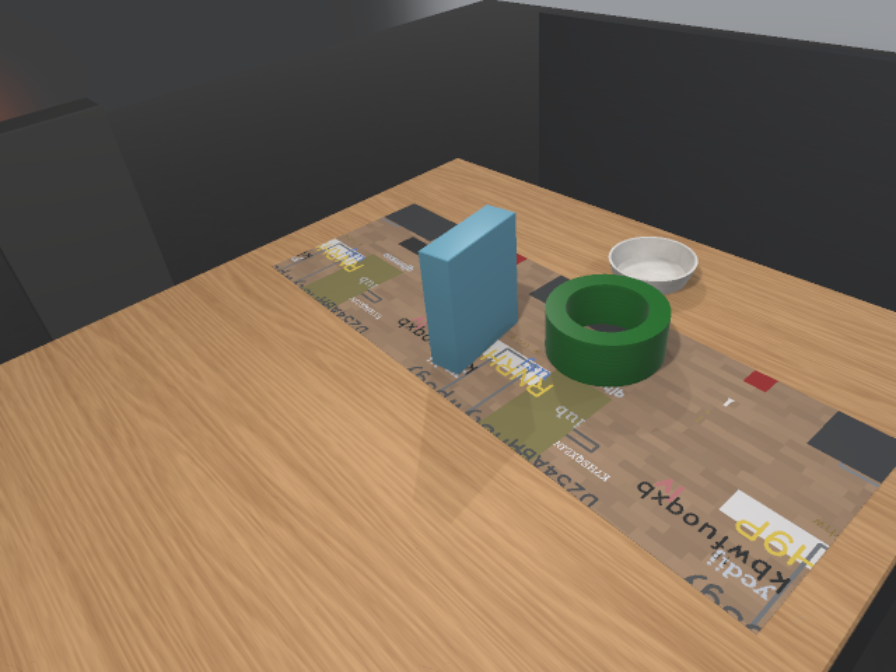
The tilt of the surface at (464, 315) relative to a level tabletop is 90 degrees.
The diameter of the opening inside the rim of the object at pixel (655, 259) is 0.087 m.
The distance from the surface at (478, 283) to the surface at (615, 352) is 0.135 m.
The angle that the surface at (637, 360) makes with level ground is 90 degrees.
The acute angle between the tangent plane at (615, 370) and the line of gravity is 0 degrees.
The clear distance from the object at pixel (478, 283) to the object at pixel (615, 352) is 0.037 m.
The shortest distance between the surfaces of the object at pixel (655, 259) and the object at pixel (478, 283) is 0.121 m.
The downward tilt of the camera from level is 38 degrees.
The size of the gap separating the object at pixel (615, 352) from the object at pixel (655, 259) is 0.037 m.
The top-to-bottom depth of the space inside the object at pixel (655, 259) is 0.020 m.
